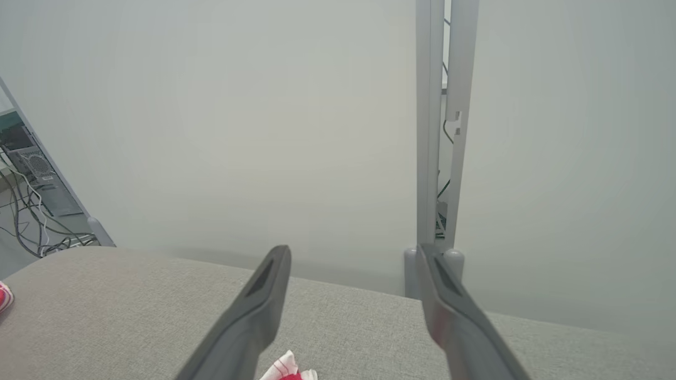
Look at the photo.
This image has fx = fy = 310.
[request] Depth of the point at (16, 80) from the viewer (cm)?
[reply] The range from the camera to the point at (16, 80) is 68.2 cm.
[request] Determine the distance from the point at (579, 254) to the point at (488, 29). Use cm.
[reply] Measured point to point, the point at (579, 254) and the point at (488, 29) are 38.2 cm apart.
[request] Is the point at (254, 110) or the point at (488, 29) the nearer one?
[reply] Between the point at (254, 110) and the point at (488, 29), the one more in the foreground is the point at (488, 29).
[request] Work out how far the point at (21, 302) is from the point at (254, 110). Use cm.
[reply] Measured in 3D, the distance from the point at (21, 302) to the point at (254, 110) is 42.0 cm.
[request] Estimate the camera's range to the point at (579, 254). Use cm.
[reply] Relative to the camera, the point at (579, 254) sits at a depth of 48.5 cm.
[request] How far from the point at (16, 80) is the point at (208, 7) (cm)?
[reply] The point at (208, 7) and the point at (16, 80) are 55.6 cm apart.
